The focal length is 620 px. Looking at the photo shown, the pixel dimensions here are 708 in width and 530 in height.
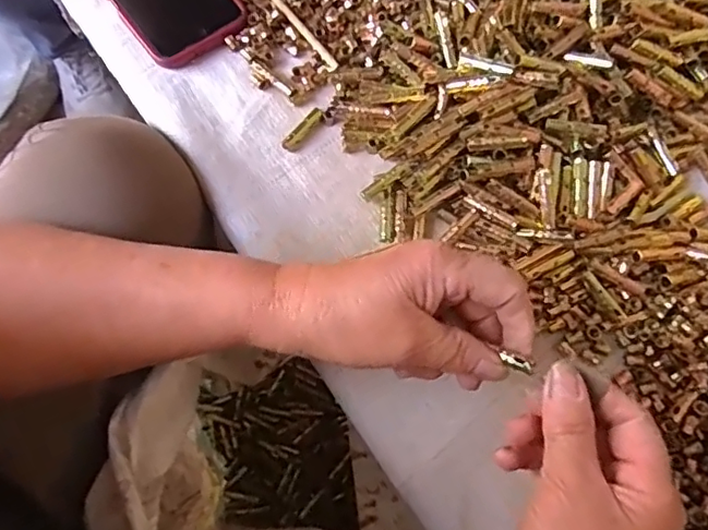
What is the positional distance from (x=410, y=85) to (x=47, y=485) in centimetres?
35.4

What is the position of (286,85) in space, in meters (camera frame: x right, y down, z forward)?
(-0.050, -0.135, 0.452)

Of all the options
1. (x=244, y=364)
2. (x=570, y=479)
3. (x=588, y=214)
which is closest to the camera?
(x=570, y=479)

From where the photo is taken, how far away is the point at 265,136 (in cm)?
44.3

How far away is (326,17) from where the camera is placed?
461 millimetres

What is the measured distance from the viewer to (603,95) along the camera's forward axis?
43.3cm

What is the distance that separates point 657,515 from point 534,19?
319 mm

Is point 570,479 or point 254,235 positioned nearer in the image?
point 570,479

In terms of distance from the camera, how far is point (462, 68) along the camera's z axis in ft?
1.403

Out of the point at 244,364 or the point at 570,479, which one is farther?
the point at 244,364

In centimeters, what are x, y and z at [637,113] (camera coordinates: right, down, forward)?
(20.9, -11.2, 45.0)

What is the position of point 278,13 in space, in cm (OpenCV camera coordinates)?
(-5.7, -19.1, 45.6)

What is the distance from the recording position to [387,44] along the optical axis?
44.4 cm

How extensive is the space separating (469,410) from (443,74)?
22.9 cm

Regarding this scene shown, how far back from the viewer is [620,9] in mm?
426

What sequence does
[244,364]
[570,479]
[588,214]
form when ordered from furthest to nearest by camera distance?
[244,364] → [588,214] → [570,479]

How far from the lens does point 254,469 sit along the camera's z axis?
2.411 feet

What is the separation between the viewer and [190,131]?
0.434m

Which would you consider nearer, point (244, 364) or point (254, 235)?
point (254, 235)

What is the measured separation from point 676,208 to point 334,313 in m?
0.278

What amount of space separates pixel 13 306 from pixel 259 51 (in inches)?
9.86

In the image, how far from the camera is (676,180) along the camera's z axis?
0.442 meters

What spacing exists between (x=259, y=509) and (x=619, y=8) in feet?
2.044
